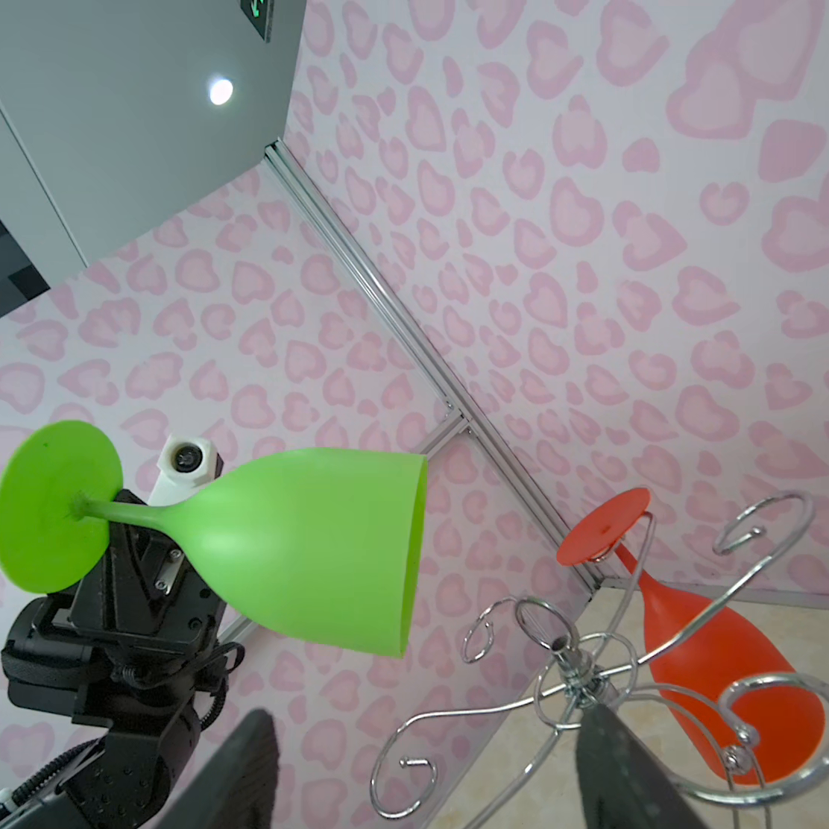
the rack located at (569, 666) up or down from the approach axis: down
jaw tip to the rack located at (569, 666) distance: 17.3 cm
